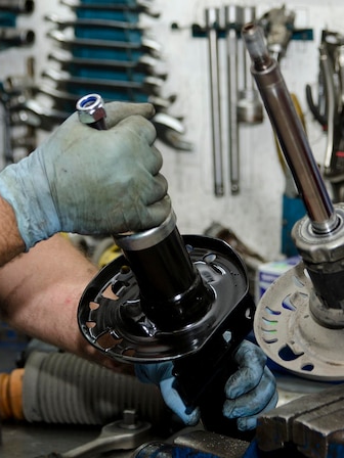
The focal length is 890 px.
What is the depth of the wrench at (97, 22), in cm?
265.2
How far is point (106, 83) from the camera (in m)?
2.660
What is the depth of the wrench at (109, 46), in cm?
264.5
